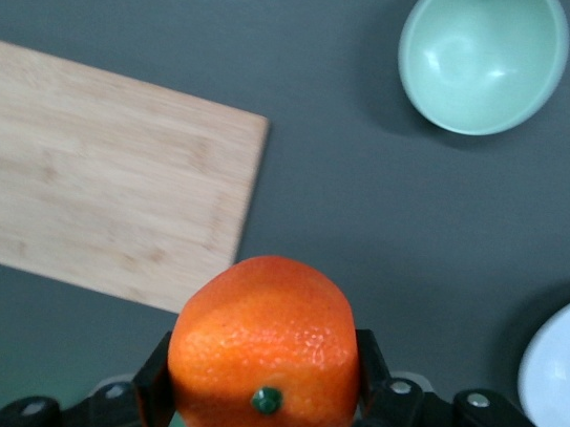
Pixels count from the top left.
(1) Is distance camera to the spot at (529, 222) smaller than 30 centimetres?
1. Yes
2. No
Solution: 2
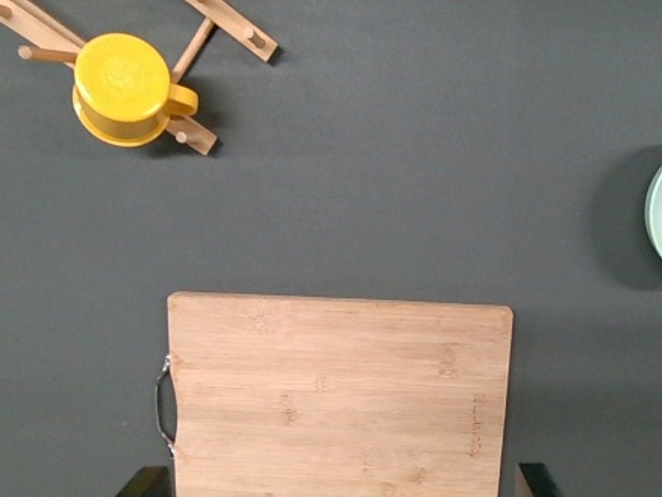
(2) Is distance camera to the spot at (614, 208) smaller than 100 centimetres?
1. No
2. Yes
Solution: 2
